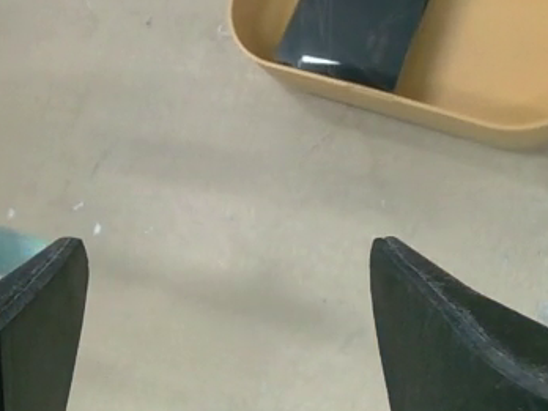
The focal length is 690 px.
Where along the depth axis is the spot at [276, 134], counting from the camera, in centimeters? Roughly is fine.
Roughly 39 cm

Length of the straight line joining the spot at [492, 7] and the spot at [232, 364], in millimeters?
Roughly 233 mm

